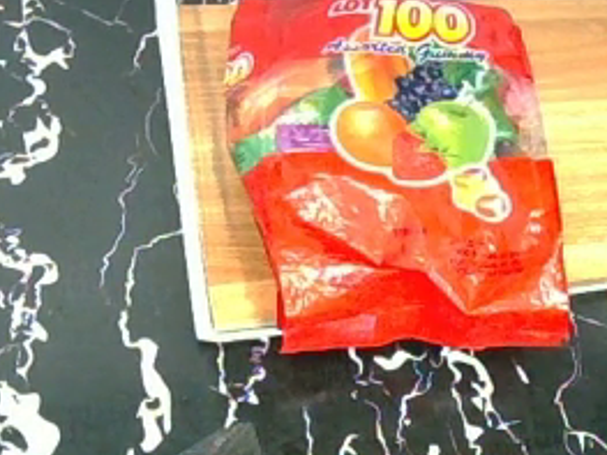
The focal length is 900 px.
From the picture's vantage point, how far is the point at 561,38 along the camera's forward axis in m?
0.517

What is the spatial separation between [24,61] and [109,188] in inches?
3.48

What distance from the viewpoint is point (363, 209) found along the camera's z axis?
0.379m

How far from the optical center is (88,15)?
1.696 feet

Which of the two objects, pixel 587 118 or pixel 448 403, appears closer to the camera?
pixel 448 403

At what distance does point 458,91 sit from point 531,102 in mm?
35

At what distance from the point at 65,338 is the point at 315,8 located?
18.8 centimetres

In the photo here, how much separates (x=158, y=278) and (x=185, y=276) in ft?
0.041

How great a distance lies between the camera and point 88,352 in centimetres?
41.4

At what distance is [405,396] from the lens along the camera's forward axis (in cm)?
40.7

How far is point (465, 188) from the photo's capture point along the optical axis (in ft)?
1.282

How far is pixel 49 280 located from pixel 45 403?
59 mm

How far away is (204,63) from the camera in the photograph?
1.602 ft

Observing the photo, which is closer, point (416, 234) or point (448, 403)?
point (416, 234)

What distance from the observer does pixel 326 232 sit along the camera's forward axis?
0.377 m

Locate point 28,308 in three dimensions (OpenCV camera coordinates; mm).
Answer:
(-119, 37, 424)

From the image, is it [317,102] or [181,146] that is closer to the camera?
[181,146]

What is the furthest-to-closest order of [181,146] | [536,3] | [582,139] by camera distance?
[536,3], [582,139], [181,146]

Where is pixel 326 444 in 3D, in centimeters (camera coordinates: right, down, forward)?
(1.0, 9.5, 39.3)

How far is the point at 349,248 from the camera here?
37.6 cm

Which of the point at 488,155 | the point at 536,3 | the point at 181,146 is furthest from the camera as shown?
the point at 536,3

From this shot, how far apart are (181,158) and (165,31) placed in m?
0.111

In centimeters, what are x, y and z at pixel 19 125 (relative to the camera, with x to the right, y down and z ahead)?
(-13.5, -4.8, 47.7)
